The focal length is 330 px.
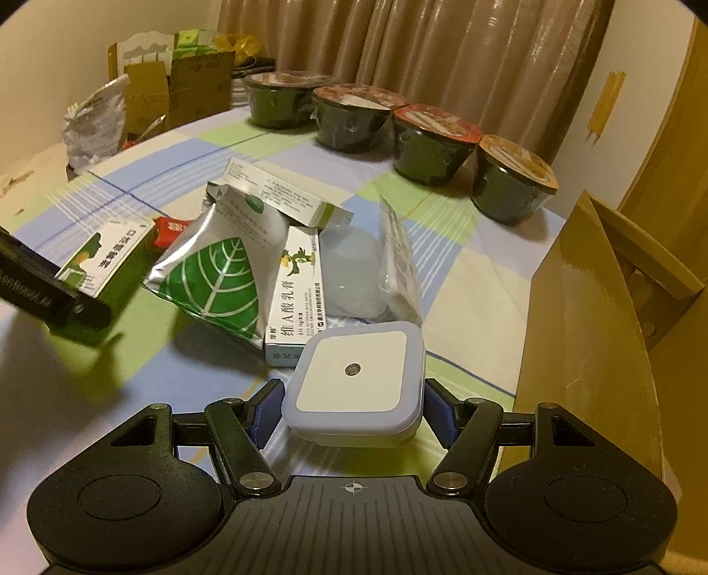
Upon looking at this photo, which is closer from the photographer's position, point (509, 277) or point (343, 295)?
point (343, 295)

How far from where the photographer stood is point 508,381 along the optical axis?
244 mm

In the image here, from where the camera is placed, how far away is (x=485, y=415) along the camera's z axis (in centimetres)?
8.5

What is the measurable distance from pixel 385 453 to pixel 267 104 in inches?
20.72

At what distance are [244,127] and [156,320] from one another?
1.410ft

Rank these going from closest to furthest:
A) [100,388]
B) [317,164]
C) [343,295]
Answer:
[100,388], [343,295], [317,164]

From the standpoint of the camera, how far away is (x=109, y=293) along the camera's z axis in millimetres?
190

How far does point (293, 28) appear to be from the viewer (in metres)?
1.14

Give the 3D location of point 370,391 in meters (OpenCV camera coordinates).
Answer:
(0.007, 0.033, 0.126)

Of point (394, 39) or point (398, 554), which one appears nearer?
point (398, 554)

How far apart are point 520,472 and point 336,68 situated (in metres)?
1.57

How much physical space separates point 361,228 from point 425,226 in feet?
0.28

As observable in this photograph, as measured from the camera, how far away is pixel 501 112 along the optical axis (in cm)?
110.7

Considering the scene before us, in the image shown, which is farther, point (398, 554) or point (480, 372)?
point (480, 372)

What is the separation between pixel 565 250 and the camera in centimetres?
26.0

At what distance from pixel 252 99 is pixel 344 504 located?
581 mm

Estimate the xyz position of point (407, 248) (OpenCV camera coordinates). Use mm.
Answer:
(53, -57, 319)

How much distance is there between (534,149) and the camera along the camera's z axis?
1126 millimetres

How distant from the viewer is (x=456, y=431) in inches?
3.70

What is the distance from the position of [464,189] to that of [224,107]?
3.899 ft

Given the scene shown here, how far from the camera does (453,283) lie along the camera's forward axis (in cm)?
31.4

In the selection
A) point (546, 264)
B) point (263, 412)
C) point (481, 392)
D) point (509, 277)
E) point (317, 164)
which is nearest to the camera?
point (263, 412)

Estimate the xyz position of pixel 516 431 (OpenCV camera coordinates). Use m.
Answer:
(0.048, 0.037, 0.085)
